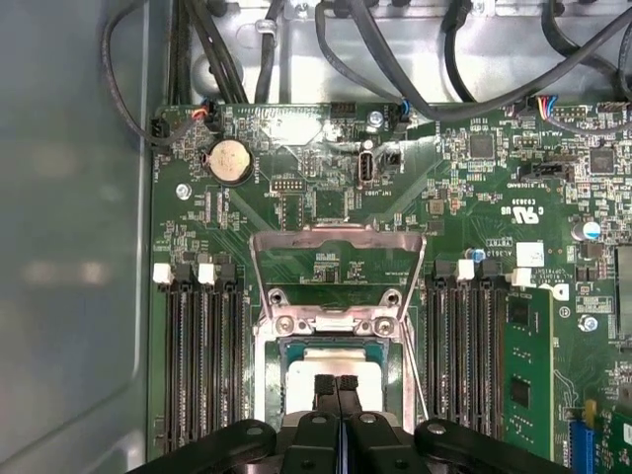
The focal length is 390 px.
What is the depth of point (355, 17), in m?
0.134
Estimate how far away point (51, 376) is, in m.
0.127
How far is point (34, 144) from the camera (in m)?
0.116
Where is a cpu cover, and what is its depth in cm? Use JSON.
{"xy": [336, 237], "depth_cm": 18.7}
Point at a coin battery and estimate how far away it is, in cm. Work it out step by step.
Location: (228, 159)
Edges: (214, 146), (246, 178)
Size in pixels = sqrt((246 - 214)^2 + (178 - 146)^2) = 45 px
Real size ≈ 2.2 cm
Distance from the camera = focal length * real size / size in pixels = 390 * 2.2 / 45 = 19.1 cm
